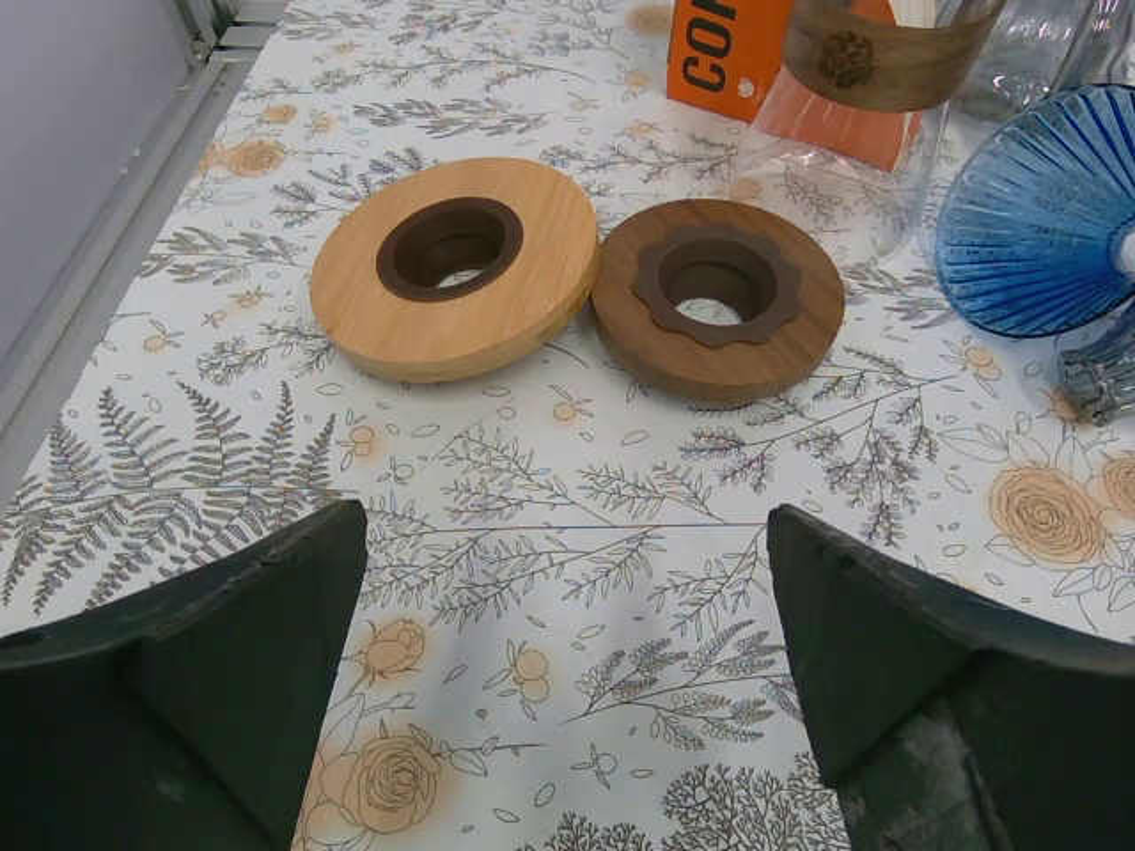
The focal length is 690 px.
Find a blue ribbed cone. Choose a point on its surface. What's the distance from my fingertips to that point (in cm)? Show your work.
Where the fingertips would meet: at (561, 521), depth ≈ 14.9 cm
Blue ribbed cone: at (1038, 211), depth ≈ 27.8 cm
Ahead = object depth - fingertip depth = 27.8 - 14.9 = 12.9 cm
Right of the fingertips ≈ 19.2 cm
Down from the fingertips ≈ -10.9 cm
Distance = √(ahead² + right² + down²) = √(12.9² + 19.2² + (-10.9)²) = 25.6 cm
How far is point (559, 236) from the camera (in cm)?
27.3
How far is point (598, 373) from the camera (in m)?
0.281
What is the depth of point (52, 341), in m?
0.306
